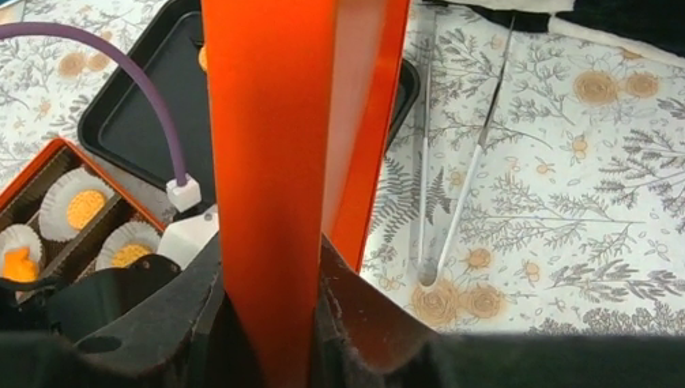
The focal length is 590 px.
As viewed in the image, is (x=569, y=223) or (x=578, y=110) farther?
(x=578, y=110)

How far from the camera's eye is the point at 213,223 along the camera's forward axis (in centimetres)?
38.8

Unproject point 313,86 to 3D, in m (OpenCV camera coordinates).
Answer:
(-0.004, -0.013, 0.073)

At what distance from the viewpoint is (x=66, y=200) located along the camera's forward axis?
0.640m

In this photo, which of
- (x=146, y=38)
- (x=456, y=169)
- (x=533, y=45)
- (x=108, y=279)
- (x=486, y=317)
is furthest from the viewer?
(x=146, y=38)

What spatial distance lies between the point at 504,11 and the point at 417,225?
25.5 cm

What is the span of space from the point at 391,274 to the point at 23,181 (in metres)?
0.409

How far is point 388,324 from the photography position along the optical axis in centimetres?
8.5

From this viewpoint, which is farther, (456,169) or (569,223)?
(456,169)

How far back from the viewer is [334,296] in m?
0.096

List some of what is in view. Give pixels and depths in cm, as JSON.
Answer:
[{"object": "lid", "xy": [301, 34], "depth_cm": 6.8}]

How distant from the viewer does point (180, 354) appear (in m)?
0.070

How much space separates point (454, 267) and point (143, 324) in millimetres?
491

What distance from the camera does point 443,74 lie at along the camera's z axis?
633 mm

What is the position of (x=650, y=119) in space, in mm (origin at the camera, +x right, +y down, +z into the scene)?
(285, -71, 581)

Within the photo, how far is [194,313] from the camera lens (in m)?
0.086

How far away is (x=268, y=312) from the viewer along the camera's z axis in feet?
0.326

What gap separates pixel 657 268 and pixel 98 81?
62.8cm
